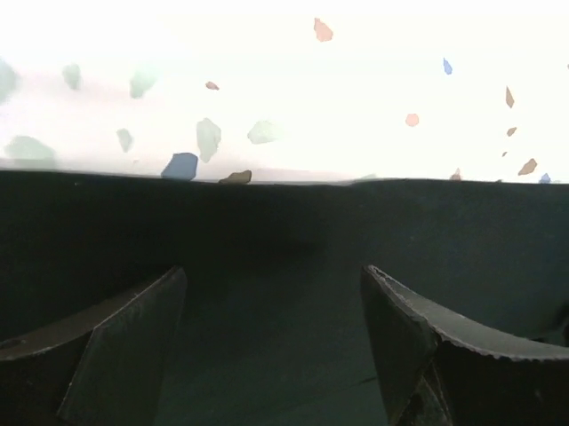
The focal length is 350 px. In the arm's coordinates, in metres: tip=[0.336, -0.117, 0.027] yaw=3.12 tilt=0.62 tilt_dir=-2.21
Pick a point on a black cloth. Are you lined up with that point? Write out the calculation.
Black cloth: pixel (284, 231)
Where the gripper would land if lowered straight down: (257, 255)
Offset right in the picture ≈ 0.014 m
Offset up in the picture ≈ 0.010 m
Picture right, in the arm's axes = (cos(yaw), sin(yaw)) = (cos(3.12), sin(3.12)) = (-1.000, 0.022)
Picture up, in the arm's axes = (-sin(yaw), cos(yaw)) = (-0.022, -1.000)
Move = offset right * picture right + offset up * picture up = 0.014 * (-1.000, 0.022) + 0.010 * (-0.022, -1.000) = (-0.014, -0.010) m
New position = tip + move = (0.336, -0.117) + (-0.014, -0.010) = (0.322, -0.127) m
Distance to move = sqrt((-0.014)^2 + (-0.010)^2) = 0.017 m
Lined up (within 0.02 m)? 0.017 < 0.02, so yes
